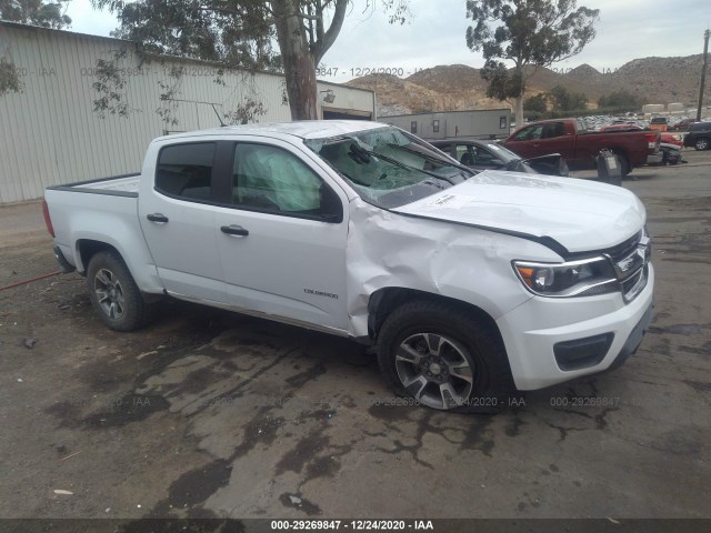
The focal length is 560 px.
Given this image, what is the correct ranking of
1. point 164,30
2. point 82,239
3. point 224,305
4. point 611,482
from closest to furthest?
point 611,482 < point 224,305 < point 82,239 < point 164,30

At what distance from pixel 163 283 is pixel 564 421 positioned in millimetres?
3317

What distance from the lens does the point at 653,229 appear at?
8.49 m

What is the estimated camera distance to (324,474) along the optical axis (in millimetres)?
2998

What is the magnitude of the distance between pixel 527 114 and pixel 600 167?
56471 millimetres

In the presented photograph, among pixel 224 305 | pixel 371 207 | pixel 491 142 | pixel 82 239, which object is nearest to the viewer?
pixel 371 207

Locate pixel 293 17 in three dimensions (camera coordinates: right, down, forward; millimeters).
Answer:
(-1082, -4378, 9773)

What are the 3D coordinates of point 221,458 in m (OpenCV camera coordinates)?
(-0.77, 1.10, 3.21)

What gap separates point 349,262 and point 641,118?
2296 inches

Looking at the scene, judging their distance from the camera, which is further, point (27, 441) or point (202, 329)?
point (202, 329)

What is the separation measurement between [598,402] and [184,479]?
101 inches

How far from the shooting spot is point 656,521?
100 inches

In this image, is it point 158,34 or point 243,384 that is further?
point 158,34

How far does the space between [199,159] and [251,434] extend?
2226 mm

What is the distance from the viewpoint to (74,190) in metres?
5.32

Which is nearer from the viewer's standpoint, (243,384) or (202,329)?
(243,384)

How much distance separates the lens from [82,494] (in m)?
2.97

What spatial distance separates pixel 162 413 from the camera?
12.3 ft

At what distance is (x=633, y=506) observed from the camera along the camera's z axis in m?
2.64

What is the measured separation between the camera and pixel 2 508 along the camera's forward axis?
9.48 ft

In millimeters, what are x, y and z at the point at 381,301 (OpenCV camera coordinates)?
(167, 224, 3564)

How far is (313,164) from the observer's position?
3.74 metres

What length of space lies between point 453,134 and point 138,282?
27482 millimetres
